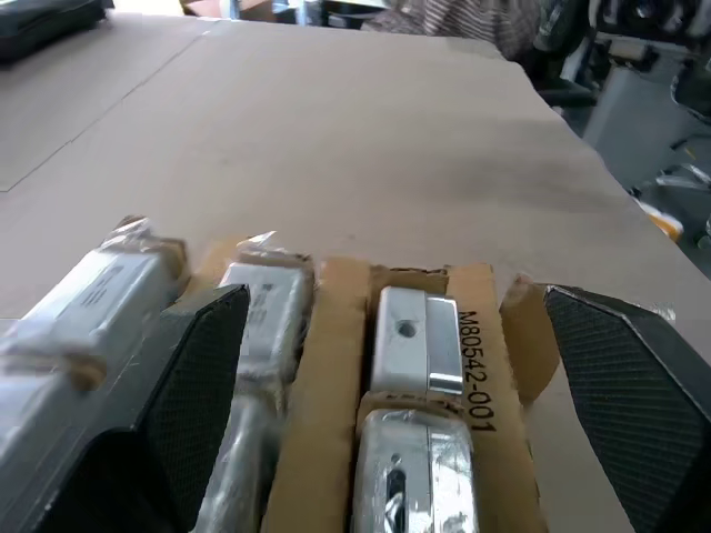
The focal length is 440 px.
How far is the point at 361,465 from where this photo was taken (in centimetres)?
8.9

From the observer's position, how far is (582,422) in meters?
0.088

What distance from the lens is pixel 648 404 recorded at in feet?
0.221

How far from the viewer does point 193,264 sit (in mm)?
198

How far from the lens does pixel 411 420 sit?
0.314ft

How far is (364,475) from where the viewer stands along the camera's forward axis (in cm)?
8.7

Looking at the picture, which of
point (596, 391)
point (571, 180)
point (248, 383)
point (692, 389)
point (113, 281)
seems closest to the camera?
point (692, 389)

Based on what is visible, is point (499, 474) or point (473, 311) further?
point (473, 311)

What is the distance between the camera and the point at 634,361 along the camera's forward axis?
0.071 meters

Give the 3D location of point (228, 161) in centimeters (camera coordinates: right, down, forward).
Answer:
(-8.0, -6.8, 27.5)

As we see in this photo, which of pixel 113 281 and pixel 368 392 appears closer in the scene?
pixel 368 392

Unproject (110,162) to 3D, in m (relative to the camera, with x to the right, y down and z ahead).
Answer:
(-0.150, -0.066, 0.266)

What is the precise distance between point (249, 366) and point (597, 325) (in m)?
0.076

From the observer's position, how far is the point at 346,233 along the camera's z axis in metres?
0.225

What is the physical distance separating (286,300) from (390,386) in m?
0.041

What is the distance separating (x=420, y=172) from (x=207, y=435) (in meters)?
0.233

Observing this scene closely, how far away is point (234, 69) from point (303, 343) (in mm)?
382

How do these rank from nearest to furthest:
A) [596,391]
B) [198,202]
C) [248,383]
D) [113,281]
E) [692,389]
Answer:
[692,389] → [596,391] → [248,383] → [113,281] → [198,202]

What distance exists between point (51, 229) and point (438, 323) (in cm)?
19.7

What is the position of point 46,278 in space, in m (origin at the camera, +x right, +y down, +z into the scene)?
(-0.132, 0.004, 0.184)

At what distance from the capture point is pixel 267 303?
12.4 cm

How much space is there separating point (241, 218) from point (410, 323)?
0.140 metres

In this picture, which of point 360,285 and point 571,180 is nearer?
point 360,285
